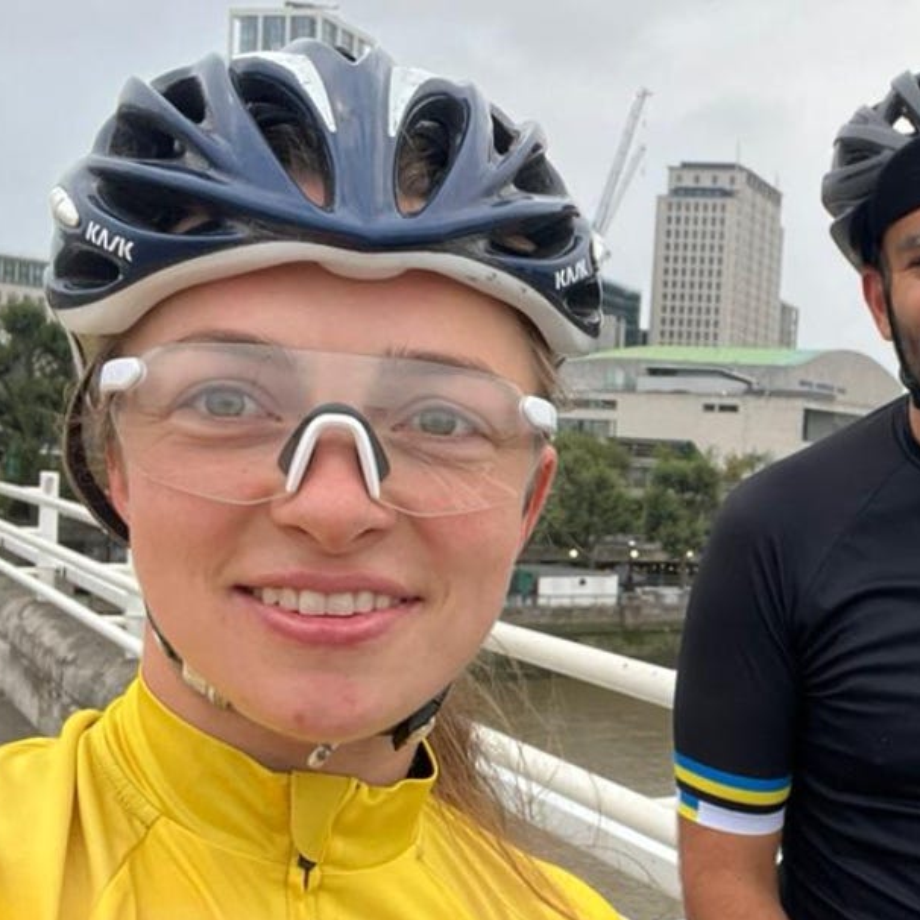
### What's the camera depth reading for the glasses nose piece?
~61.2 centimetres.

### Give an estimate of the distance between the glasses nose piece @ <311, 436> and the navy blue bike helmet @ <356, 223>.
~7.4 centimetres.

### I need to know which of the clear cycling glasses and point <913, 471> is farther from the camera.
Point <913, 471>.

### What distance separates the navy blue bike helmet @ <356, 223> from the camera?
~61.4 centimetres.

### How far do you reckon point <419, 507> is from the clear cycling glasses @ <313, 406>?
~5.1 centimetres.

